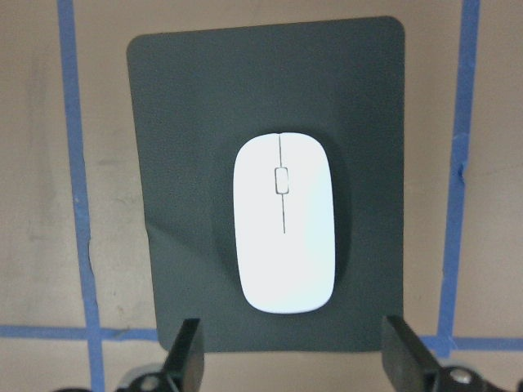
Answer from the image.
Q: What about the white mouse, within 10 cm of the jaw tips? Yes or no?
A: Yes.
